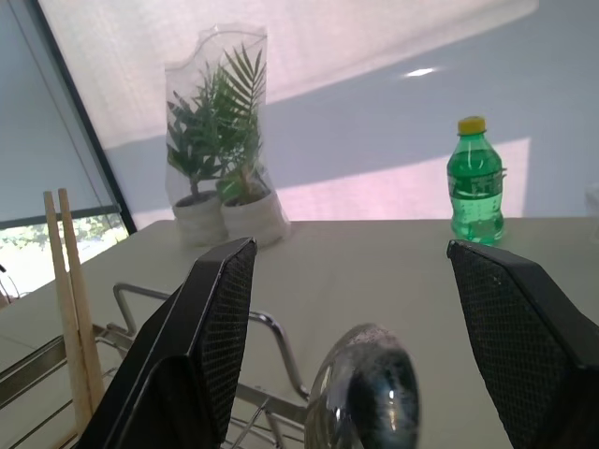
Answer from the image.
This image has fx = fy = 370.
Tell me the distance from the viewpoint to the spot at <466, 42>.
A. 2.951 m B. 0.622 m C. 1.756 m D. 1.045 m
B
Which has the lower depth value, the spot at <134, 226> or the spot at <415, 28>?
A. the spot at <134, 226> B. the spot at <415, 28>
B
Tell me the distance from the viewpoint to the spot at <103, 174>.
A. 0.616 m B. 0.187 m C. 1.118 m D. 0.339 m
C
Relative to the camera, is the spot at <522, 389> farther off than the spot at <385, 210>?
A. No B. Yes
A
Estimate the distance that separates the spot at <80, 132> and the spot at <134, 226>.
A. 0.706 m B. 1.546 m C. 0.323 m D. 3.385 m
C
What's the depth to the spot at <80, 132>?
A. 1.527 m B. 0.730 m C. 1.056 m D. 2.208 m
C
